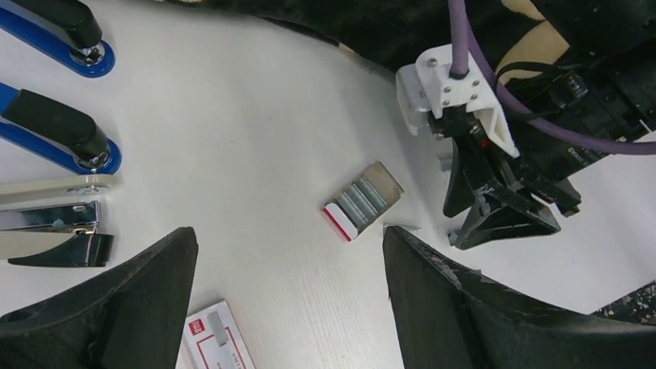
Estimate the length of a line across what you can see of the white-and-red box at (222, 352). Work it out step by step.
True size ≈ 4.0 cm
Edge pixels: (194, 364), (244, 343)
Apparent size = sqrt((244 - 194)^2 + (364 - 343)^2) = 54 px
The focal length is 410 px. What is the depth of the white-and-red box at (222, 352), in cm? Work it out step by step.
Distance = focal length * true size / apparent size = 410 * 4.0 / 54 = 30.4 cm
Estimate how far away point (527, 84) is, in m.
0.277
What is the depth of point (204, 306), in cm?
32.8
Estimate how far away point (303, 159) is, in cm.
38.3
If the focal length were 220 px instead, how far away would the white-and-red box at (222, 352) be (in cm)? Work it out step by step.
Distance = focal length * true size / apparent size = 220 * 4.0 / 54 = 16.3 cm
